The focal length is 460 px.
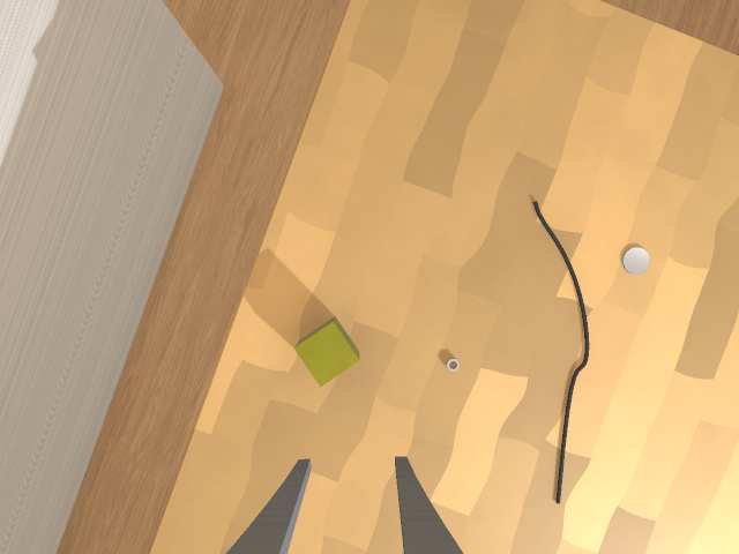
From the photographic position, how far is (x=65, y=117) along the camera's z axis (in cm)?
58.1

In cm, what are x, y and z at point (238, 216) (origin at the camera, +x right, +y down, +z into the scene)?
(-29.5, -13.7, 102.9)

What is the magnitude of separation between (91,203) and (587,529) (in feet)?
2.481

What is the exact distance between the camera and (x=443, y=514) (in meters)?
0.368

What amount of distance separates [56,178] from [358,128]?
0.476 metres

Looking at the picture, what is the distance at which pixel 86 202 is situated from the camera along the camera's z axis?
0.685 metres

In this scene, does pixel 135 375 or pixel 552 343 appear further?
pixel 135 375

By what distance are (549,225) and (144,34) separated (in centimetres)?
65.4

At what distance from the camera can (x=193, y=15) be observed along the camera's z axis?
101.4cm

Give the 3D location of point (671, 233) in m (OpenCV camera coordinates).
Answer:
(0.243, -0.035, 0.367)

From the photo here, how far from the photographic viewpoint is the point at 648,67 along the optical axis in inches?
14.30

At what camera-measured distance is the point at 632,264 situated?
1.198 feet

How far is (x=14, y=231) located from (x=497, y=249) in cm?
58.0

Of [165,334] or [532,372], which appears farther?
[165,334]

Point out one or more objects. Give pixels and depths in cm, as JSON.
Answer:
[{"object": "nut", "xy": [456, 366], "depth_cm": 36.0}, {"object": "block", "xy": [327, 351], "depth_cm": 32.7}, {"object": "coin", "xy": [635, 260], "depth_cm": 36.5}]

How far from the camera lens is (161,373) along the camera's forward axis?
1033 mm

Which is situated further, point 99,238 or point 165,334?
point 165,334

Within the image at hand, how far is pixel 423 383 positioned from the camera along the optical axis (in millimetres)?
364
